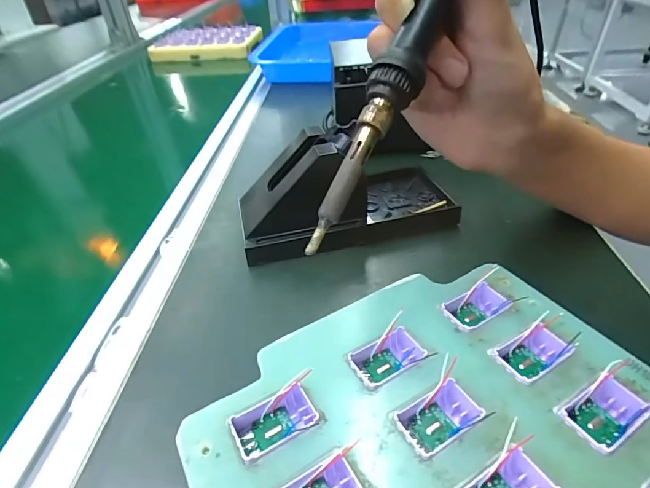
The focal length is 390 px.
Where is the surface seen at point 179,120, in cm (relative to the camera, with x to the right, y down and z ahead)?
(-38.3, -32.5, 102.7)

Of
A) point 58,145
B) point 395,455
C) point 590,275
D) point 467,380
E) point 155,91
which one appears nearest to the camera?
point 395,455

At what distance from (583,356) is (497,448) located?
6.2cm

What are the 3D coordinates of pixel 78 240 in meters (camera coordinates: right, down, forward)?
(-0.726, -0.012, 1.150)

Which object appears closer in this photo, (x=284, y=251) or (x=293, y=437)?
(x=293, y=437)

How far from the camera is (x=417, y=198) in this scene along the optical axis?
315 mm

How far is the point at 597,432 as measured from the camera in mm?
152

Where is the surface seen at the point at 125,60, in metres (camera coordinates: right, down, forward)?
(-0.431, -0.396, 0.844)

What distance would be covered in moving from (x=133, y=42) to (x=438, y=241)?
0.859 meters

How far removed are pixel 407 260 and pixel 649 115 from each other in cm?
233.0

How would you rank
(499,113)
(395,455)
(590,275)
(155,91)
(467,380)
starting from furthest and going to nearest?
(155,91) → (590,275) → (499,113) → (467,380) → (395,455)

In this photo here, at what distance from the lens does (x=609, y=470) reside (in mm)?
136

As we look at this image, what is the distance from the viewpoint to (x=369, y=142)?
0.517ft

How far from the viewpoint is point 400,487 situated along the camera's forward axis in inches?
5.23

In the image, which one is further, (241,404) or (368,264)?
(368,264)

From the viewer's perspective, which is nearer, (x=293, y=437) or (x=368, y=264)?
(x=293, y=437)

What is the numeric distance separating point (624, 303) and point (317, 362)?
7.48 inches

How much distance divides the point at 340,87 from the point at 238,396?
0.923ft

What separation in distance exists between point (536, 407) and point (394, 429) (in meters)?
0.057

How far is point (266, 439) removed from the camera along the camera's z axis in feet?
0.506

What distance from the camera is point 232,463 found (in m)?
0.140

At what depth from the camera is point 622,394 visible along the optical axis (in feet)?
0.522

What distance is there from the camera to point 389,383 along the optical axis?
0.163m
